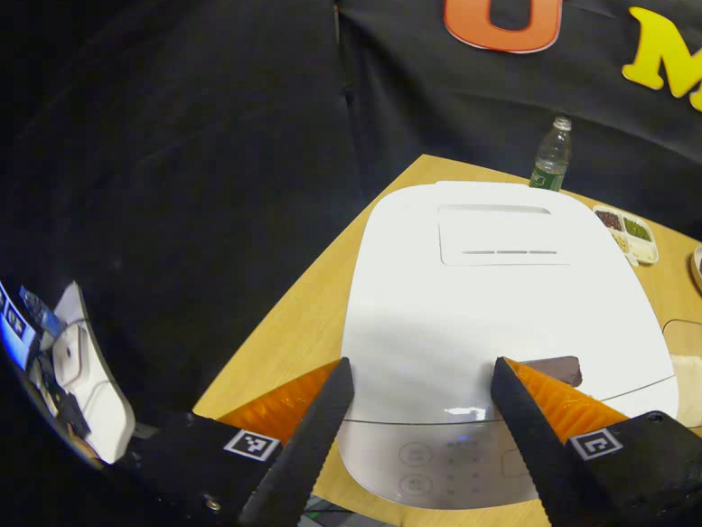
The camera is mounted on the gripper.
(1) Say the depth of the white rice cooker at [487, 308]. Report lengths in centimetres.
Solution: 16.8cm
(2) Distance from the spot at [555, 108] to the white rice cooker at [487, 308]? Report lengths in centimetres.
Solution: 60.2cm
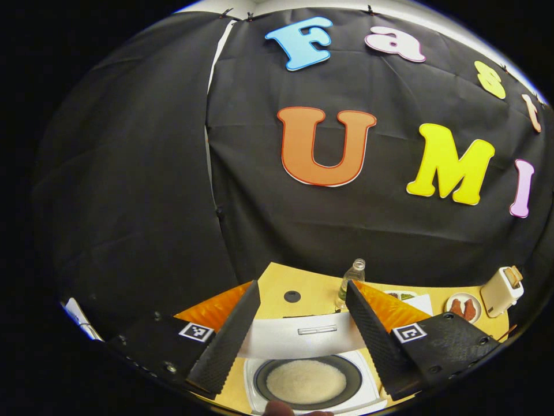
(3) Say the depth of the spot at [446, 245]. Report lengths in centimetres.
Solution: 45.3cm
(4) Distance from the spot at [269, 78] to the spot at [446, 245]? Report lengths in centimetres.
Solution: 93.8cm
